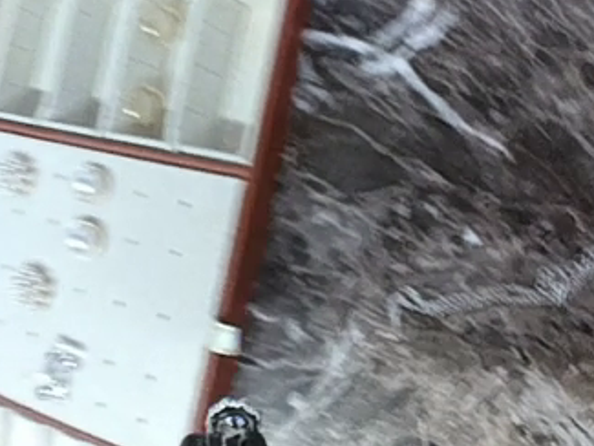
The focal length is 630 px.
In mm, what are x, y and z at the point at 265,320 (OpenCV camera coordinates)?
(-9, 30, 194)

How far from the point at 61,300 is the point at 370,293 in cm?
9.4

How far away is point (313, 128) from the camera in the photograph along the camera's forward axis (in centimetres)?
19.3

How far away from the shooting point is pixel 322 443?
0.620 ft

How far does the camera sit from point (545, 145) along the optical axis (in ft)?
0.583

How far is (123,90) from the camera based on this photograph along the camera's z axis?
7.26 inches

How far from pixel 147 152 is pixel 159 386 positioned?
69mm

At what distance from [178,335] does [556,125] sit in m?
0.127

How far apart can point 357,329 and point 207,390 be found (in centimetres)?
4.8

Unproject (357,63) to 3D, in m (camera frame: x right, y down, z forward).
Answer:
(0.019, -0.049, 0.190)

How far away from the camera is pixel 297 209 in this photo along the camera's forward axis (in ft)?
0.633

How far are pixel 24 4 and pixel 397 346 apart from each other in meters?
0.169

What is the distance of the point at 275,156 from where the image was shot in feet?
0.611

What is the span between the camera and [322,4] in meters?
0.193

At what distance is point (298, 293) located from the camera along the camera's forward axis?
7.56 inches

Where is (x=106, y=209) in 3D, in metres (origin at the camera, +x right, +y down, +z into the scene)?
(-0.056, -0.004, 0.181)

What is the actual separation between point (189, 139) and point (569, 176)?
0.372 feet

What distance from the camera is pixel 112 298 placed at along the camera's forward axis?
7.06 inches
